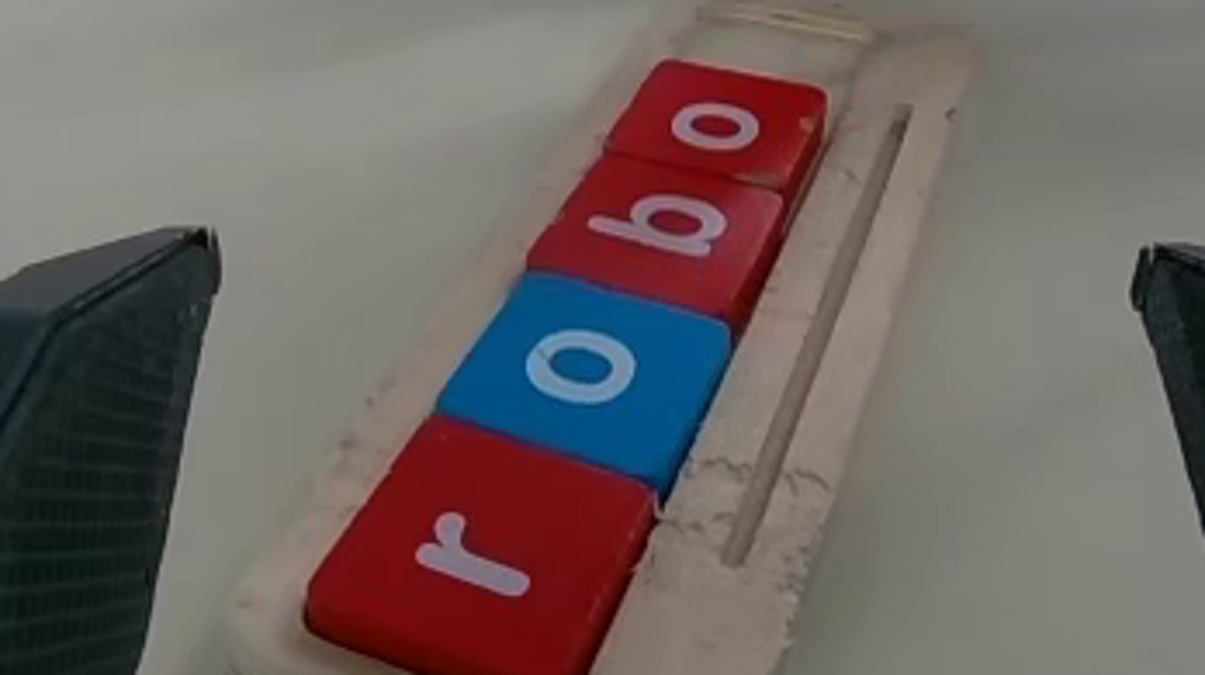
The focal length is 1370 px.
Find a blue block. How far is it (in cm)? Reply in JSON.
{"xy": [597, 375], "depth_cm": 16.8}
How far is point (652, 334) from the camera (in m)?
0.175
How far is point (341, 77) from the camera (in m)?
0.252
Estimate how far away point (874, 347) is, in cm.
17.9
